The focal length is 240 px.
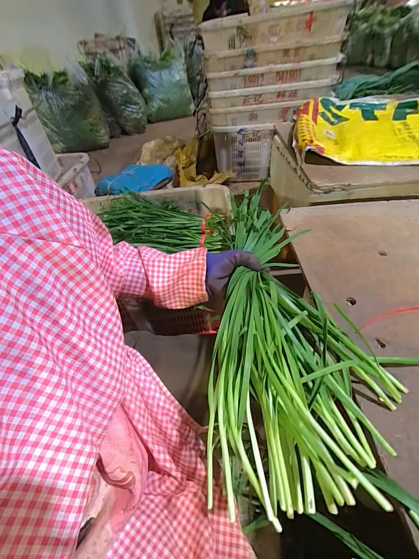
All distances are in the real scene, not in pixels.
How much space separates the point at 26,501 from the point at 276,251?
0.445 meters

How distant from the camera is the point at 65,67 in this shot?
1.806m

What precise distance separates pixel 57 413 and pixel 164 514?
259 millimetres

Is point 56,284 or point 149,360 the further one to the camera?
point 149,360

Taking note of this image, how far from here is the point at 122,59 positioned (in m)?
2.116

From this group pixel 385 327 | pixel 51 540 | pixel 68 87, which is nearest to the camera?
pixel 51 540

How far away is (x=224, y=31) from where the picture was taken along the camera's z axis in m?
0.972

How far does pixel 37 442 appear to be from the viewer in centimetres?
19.7

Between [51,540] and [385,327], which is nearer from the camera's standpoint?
[51,540]

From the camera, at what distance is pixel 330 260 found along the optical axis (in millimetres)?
581

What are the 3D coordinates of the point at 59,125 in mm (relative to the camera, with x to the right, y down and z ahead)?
(-1269, -1299, 2002)

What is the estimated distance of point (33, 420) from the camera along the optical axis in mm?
197

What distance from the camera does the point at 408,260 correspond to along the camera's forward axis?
561 mm

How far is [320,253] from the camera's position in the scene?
0.598 metres

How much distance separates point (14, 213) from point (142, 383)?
0.920 feet

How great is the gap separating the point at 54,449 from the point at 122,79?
2.526 meters

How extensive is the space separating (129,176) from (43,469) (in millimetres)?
1240

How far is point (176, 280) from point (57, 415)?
0.248 m

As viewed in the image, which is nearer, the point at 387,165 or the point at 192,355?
the point at 192,355

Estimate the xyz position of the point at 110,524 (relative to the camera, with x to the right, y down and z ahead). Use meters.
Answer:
(-0.112, 0.277, 0.268)

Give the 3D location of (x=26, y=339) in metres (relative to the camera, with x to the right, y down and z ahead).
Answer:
(-0.147, 0.048, 0.190)

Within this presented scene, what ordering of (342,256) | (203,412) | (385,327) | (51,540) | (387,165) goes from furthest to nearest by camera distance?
(387,165) > (342,256) > (385,327) > (203,412) > (51,540)

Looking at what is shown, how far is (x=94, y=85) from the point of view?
187.1 centimetres
